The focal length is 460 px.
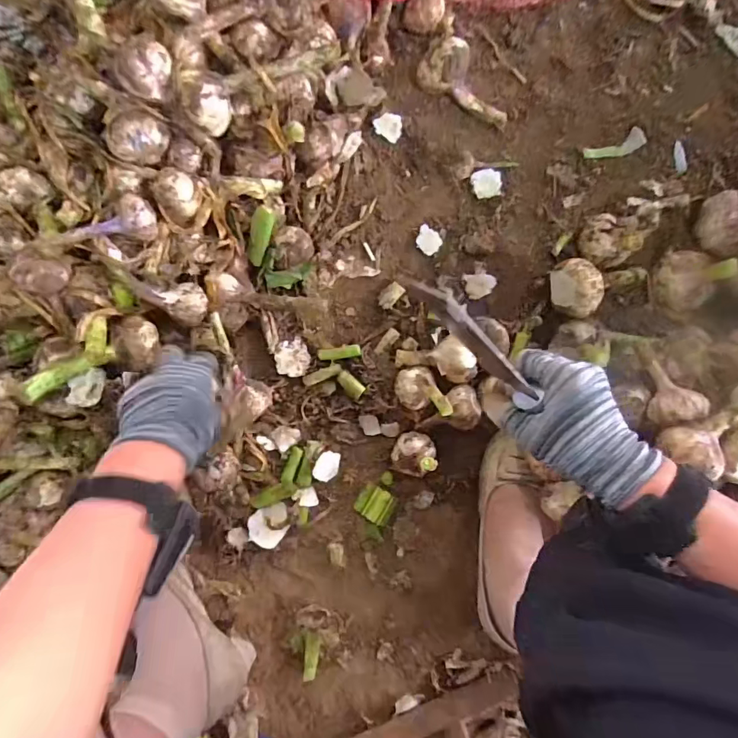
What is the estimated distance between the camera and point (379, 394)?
1.654 feet

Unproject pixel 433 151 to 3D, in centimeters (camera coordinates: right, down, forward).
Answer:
(7.1, -23.8, 50.0)

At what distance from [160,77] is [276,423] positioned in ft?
1.110

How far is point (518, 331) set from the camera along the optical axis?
0.499 m

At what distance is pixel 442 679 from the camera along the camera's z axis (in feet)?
1.780

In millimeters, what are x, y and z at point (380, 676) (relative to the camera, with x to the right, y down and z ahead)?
(14, 372, 552)

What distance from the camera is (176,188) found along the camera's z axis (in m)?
0.413

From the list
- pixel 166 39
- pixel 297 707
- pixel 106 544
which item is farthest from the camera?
pixel 297 707

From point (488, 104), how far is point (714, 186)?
26.1cm

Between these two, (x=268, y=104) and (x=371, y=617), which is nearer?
(x=268, y=104)

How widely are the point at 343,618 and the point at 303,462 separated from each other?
0.197 meters

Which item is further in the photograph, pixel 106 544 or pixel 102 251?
pixel 102 251

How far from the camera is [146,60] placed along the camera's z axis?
36.1 centimetres

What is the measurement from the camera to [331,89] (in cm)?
45.4

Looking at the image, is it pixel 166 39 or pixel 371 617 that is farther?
pixel 371 617

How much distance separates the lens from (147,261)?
43.0 cm

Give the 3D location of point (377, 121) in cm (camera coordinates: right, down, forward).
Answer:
(0.9, -27.0, 49.6)

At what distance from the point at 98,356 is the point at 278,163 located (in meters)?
0.258

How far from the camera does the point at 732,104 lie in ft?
1.613

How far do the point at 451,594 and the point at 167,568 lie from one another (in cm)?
34.0

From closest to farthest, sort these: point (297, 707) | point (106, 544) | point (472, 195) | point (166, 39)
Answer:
point (106, 544), point (166, 39), point (472, 195), point (297, 707)

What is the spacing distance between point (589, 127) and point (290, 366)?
424 mm

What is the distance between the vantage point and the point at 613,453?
0.305 meters
